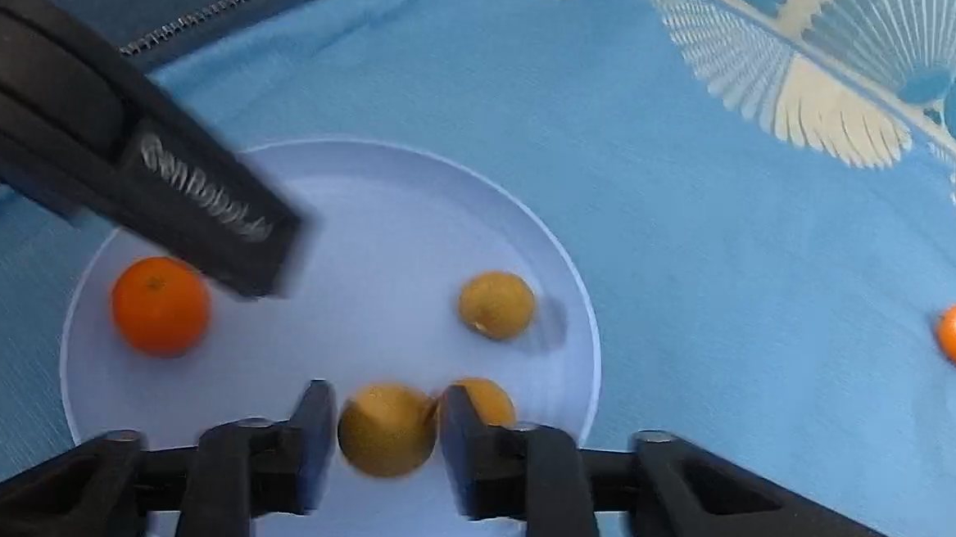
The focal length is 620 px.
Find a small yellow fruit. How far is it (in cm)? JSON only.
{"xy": [498, 305], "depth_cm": 22.2}
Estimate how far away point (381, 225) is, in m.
0.258
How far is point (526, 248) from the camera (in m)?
0.242
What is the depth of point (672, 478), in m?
0.076
